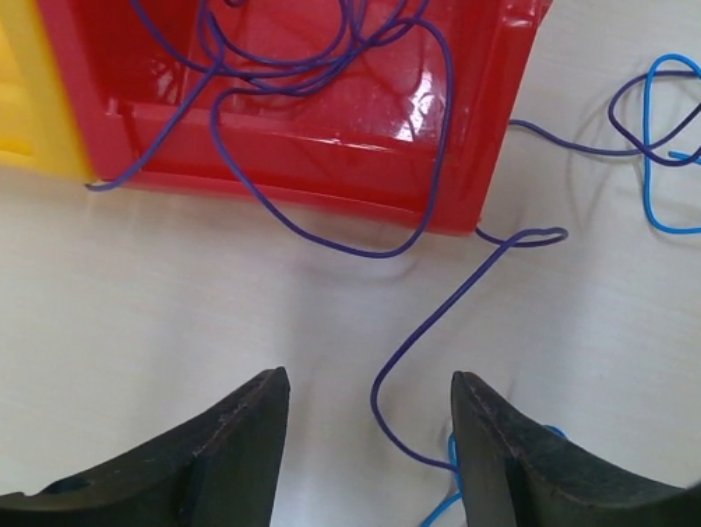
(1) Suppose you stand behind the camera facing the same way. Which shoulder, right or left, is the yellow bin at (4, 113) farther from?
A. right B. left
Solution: A
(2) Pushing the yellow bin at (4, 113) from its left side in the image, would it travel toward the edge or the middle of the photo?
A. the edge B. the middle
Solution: B
